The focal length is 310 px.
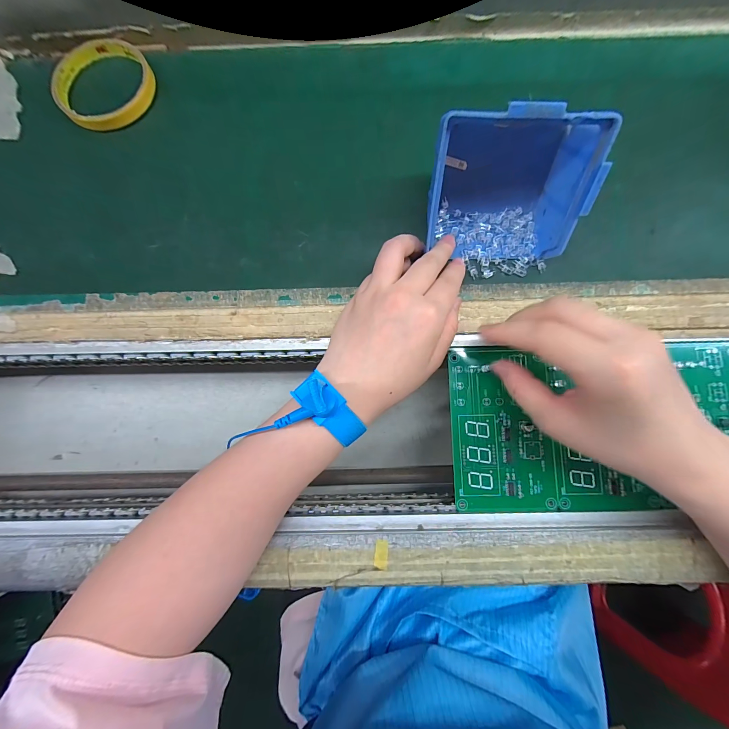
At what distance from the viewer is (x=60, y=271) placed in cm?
24.8

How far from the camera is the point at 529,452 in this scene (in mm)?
242

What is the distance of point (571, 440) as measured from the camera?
0.19 meters

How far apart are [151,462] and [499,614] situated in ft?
1.33

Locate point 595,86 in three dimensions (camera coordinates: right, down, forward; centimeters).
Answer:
(20.1, -24.3, 27.2)

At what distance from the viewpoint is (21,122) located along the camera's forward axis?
0.27 metres

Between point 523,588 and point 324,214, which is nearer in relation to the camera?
point 324,214

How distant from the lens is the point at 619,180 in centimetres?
25.9

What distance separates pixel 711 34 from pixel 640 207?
7.36 inches

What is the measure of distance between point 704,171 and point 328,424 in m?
0.37

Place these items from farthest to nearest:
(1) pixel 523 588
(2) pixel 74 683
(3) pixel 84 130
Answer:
(1) pixel 523 588
(3) pixel 84 130
(2) pixel 74 683

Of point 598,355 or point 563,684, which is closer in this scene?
point 598,355

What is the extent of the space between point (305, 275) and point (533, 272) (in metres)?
0.18

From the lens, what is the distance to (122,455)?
355 millimetres

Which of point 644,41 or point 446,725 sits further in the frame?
point 644,41

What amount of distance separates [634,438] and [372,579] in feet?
0.61

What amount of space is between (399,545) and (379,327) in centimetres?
15.7

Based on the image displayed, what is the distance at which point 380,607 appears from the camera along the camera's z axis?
33.6 cm

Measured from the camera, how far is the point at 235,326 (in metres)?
0.24

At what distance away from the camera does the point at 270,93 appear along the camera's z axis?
0.27 m

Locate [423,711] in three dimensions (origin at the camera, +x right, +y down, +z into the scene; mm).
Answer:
(44, 259, 232)

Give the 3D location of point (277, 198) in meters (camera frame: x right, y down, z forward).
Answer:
(-0.074, -0.141, 0.264)

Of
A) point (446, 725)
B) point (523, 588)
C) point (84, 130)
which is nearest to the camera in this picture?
point (446, 725)
